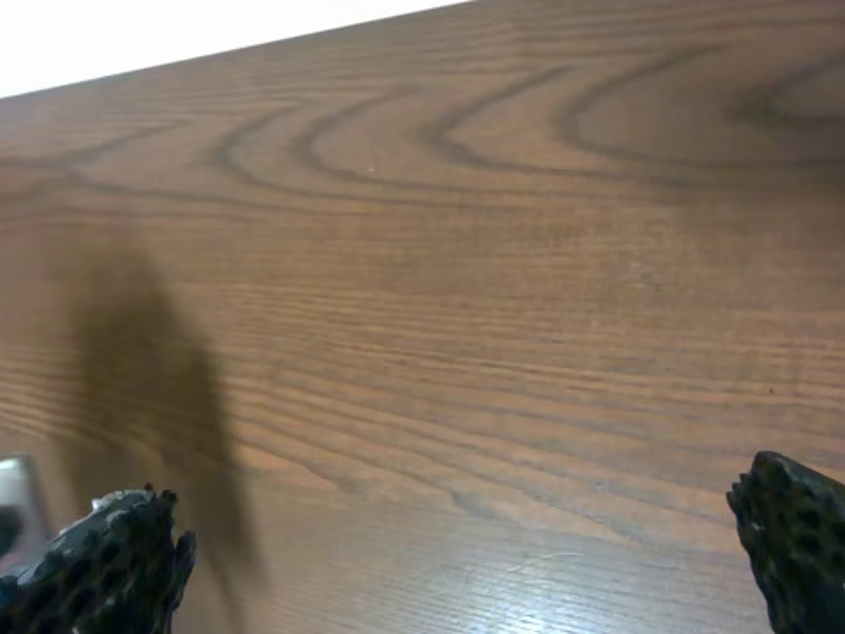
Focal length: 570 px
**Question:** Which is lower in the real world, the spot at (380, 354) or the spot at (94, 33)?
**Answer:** spot at (380, 354)

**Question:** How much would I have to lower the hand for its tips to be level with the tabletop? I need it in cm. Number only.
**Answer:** 24.6

